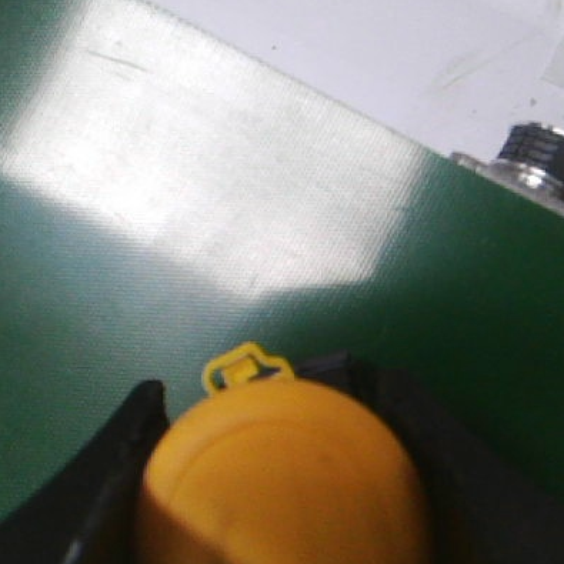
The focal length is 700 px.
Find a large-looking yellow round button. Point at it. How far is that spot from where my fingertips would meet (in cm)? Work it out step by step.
Where the fingertips would meet: at (284, 433), depth ≈ 11.7 cm
Large-looking yellow round button: at (282, 493), depth ≈ 8.2 cm
Ahead = object depth - fingertip depth = 8.2 - 11.7 = -3.5 cm
Right of the fingertips ≈ -0.1 cm
Down from the fingertips ≈ -0.2 cm
Total distance = √(ahead² + right² + down²) = √((-3.5)² + (-0.1)² + (-0.2)²) = 3.5 cm
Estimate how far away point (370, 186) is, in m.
0.16
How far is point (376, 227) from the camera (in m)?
0.16
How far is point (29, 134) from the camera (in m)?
0.17
